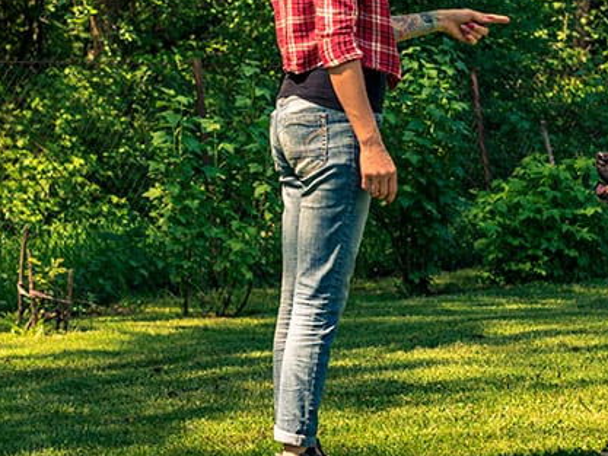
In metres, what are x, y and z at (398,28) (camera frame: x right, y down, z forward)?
(0.34, -0.73, 5.65)

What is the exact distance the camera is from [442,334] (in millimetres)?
10771

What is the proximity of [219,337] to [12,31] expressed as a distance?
15.9 m

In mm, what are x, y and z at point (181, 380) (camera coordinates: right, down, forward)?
(-690, 865, 8848)

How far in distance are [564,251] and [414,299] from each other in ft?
5.93

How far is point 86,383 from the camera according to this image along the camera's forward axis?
8.84m

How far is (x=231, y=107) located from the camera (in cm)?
1402

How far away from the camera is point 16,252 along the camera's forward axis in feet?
43.1

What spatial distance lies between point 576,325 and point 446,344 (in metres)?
1.31

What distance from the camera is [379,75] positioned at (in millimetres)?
5265

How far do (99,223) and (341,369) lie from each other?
17.4ft

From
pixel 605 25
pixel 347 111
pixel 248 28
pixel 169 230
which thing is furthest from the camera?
pixel 605 25

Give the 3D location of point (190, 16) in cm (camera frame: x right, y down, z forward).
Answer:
(-141, -263, 1945)

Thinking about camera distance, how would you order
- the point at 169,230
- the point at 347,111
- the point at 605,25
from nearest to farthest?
the point at 347,111 < the point at 169,230 < the point at 605,25

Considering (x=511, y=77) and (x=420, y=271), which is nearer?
(x=420, y=271)

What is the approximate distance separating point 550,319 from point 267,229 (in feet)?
8.63

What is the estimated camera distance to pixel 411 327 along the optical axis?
11.3 meters

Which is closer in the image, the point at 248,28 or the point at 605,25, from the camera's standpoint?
the point at 248,28

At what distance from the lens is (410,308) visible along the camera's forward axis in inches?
499

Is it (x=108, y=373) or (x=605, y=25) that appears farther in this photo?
(x=605, y=25)

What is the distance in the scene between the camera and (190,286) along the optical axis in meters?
12.8

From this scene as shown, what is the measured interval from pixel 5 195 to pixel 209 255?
242 cm

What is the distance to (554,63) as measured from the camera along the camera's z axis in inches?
743
